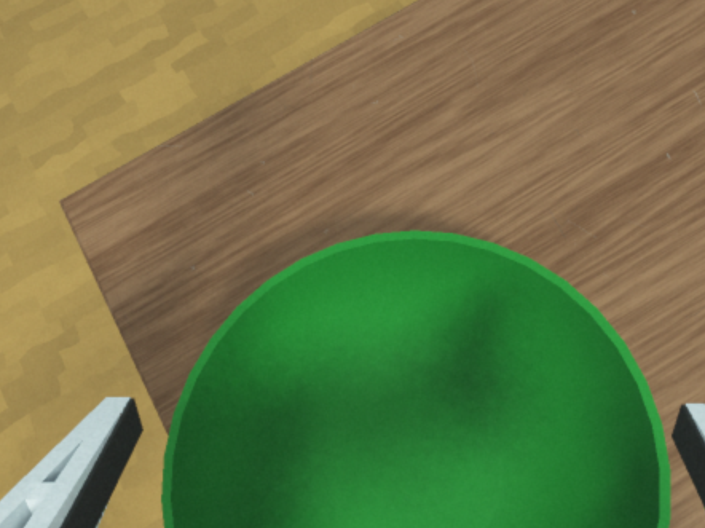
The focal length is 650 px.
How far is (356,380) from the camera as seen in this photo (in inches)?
9.74

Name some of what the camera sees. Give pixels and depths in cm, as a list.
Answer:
- bowl (415, 476): 23.2 cm

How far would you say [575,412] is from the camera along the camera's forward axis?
8.51 inches

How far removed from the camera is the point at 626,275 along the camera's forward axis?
0.251 meters

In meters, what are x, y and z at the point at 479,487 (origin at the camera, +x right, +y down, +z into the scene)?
(0.045, 0.080, 0.227)

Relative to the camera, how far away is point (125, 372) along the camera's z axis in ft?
3.452

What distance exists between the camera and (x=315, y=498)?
0.234m

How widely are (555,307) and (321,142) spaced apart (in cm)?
13.5

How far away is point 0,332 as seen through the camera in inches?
43.90

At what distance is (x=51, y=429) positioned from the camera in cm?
103.7

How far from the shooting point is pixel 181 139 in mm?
308

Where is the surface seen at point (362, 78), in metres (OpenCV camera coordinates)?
(0.005, -0.084, 0.305)
